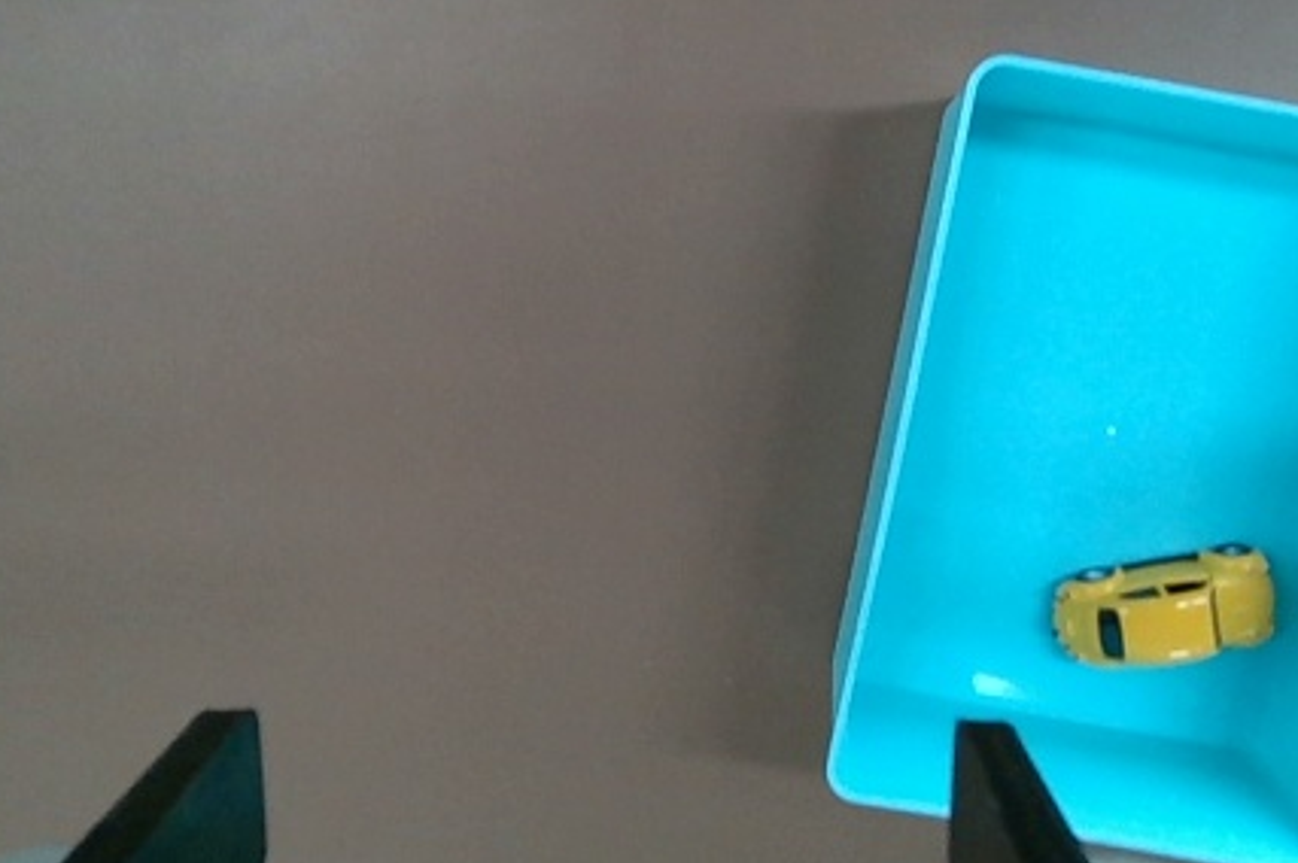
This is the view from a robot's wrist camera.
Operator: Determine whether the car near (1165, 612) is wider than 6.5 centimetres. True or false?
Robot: False
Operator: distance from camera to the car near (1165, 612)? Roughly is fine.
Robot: The depth is 56 centimetres.
